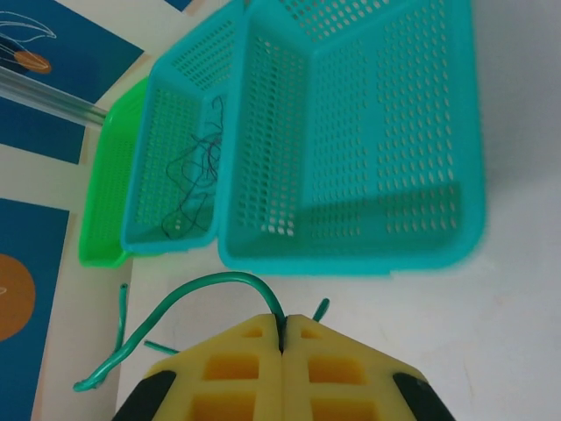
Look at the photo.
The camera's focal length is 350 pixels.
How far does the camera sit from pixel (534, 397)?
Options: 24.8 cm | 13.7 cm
24.8 cm
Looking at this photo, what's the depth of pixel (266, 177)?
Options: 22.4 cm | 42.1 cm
42.1 cm
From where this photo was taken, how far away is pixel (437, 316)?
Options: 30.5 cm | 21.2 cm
30.5 cm
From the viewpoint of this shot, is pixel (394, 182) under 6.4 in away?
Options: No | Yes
No
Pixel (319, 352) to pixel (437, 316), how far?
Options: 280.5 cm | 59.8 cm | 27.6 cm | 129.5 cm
27.6 cm
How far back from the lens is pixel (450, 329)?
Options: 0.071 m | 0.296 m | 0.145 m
0.296 m
